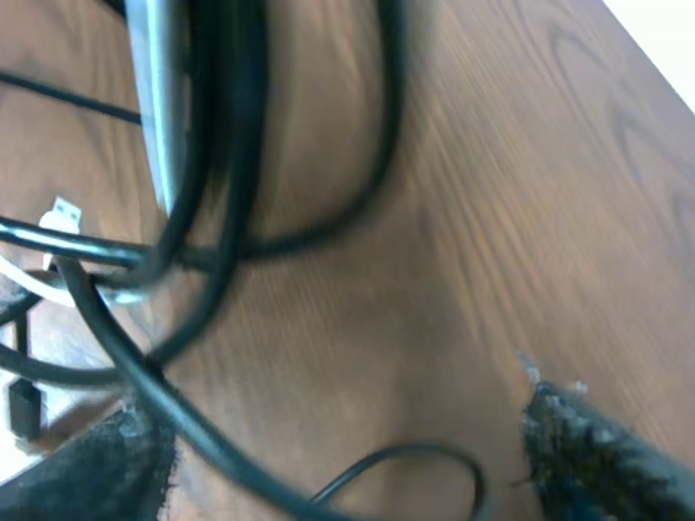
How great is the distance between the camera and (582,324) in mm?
320

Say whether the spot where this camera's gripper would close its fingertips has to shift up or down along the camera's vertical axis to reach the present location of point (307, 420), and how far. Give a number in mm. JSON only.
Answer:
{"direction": "down", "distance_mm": 51}

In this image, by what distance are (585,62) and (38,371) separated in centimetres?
51.0

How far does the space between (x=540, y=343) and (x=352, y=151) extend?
0.599ft

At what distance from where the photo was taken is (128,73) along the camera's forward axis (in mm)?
320

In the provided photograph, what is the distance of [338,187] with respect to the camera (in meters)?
0.320

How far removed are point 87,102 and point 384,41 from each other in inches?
9.37

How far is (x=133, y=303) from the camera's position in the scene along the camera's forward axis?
255 millimetres

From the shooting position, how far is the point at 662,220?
1.263 feet

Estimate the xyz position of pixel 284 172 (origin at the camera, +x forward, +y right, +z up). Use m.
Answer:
(0.315, -0.042, 0.059)

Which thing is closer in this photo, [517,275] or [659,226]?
[517,275]

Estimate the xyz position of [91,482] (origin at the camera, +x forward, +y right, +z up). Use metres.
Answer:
(0.065, -0.036, -0.031)

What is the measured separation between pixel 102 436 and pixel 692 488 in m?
0.083

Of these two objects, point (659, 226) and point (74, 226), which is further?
point (659, 226)

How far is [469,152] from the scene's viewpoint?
36.5 centimetres

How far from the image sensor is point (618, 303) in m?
0.336

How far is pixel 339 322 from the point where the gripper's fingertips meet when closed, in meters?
0.184

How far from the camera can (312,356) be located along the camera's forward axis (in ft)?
0.873

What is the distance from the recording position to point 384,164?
33.9 cm

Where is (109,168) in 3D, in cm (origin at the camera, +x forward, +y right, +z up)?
(28.6, -14.7, 5.7)

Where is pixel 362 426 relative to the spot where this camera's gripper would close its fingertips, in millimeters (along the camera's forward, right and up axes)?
(161, 10, -56)

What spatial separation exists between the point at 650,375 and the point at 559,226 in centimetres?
11.8

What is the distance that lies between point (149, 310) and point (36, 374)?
60 mm

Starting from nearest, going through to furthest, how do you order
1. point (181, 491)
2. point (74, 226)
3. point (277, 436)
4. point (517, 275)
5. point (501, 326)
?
point (181, 491) < point (277, 436) < point (74, 226) < point (501, 326) < point (517, 275)

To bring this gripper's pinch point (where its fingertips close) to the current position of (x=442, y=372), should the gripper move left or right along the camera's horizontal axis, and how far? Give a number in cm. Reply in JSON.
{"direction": "right", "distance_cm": 5.8}

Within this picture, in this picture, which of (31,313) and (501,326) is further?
(501,326)

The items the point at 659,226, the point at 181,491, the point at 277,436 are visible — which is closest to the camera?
the point at 181,491
